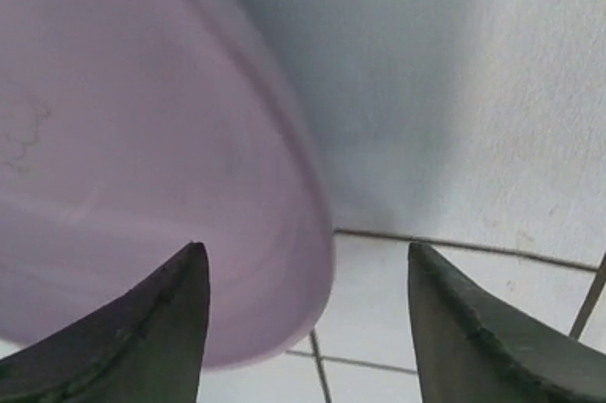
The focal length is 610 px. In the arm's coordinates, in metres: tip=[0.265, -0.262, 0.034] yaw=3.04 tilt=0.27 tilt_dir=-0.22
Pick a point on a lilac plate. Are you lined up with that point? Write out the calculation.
Lilac plate: pixel (50, 103)
Going straight down, the gripper lands at: (307, 255)
Gap right in the picture ≈ -0.067 m
Gap up in the picture ≈ 0.026 m
Picture right, in the arm's axes = (cos(yaw), sin(yaw)) = (cos(3.04), sin(3.04)) = (-0.995, 0.101)
Picture up, in the arm's axes = (-sin(yaw), cos(yaw)) = (-0.101, -0.995)
Move = gap right × picture right + gap up × picture up = -0.067 × (-0.995, 0.101) + 0.026 × (-0.101, -0.995) = (0.064, -0.033) m
Goal = tip + move = (0.265, -0.262) + (0.064, -0.033) = (0.329, -0.295) m
Length of the move = √(0.064² + (-0.033)²) = 0.072 m
Lined up (within 0.02 m)? 0.072 ≥ 0.02, so no
